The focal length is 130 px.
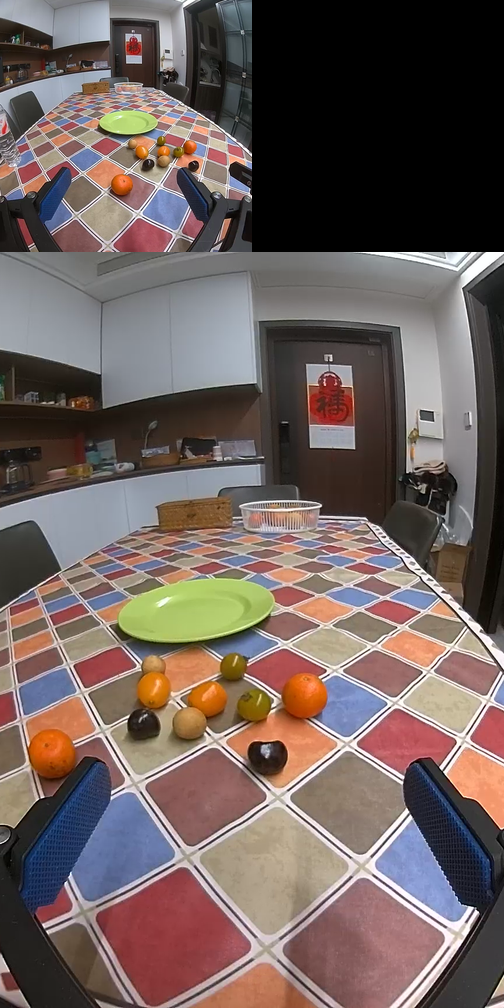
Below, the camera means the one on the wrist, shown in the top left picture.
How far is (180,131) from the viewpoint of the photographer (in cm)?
44.6

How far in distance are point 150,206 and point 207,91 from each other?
250.5 centimetres

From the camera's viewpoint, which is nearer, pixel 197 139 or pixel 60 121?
pixel 197 139

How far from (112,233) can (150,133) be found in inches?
13.37

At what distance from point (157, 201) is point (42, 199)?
7.90 inches

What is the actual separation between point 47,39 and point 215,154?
2.66 meters

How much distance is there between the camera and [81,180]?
0.25 metres

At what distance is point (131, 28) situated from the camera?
209.9 centimetres

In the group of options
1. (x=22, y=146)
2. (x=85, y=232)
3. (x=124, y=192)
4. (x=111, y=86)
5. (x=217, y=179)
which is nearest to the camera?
(x=85, y=232)

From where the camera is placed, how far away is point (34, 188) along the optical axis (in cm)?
20.9

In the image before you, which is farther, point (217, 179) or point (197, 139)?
point (197, 139)

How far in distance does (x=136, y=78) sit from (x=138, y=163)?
8.334 feet

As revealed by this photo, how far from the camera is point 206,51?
2011mm

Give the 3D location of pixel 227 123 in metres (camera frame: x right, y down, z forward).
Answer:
(1.245, -0.047, 1.198)

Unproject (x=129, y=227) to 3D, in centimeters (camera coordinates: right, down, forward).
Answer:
(0.7, 15.9, 15.5)

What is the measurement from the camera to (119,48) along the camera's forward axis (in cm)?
227.4

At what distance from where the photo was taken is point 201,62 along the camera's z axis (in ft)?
7.42

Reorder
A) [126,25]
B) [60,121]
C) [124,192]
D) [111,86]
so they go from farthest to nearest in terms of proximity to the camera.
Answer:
[126,25], [111,86], [60,121], [124,192]

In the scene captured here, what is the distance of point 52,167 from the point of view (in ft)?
0.91

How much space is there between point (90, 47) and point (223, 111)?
2.41 metres

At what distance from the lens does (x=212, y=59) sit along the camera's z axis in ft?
7.26

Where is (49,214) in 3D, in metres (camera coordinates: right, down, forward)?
(-0.051, 0.058, 0.059)

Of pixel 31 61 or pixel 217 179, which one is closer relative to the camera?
pixel 217 179
